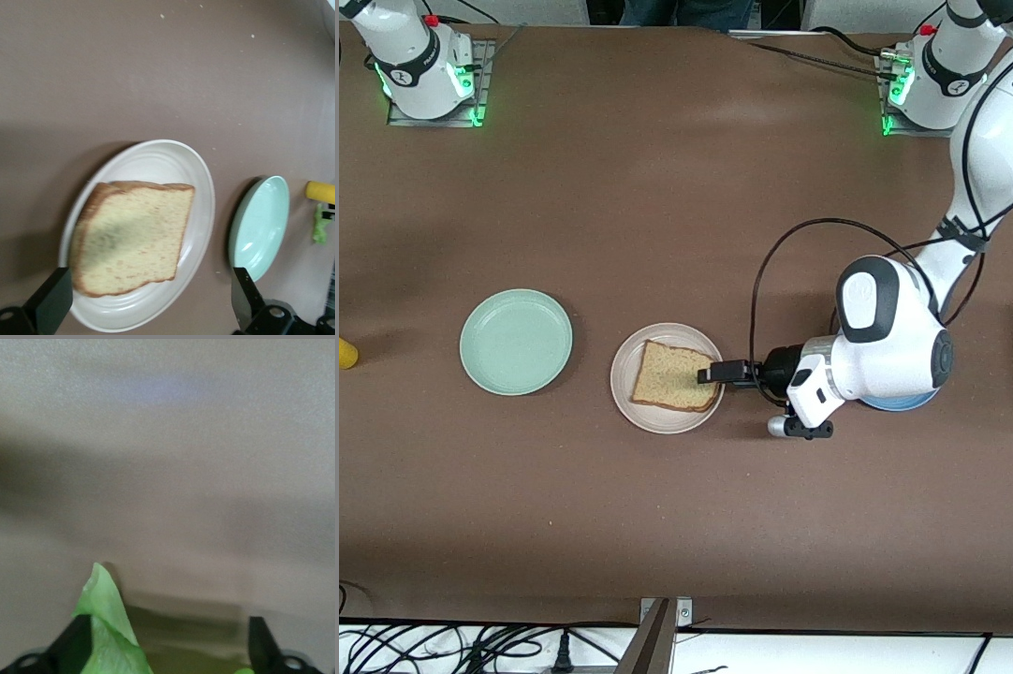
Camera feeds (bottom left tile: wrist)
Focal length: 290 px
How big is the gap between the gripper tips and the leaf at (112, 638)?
33 millimeters.
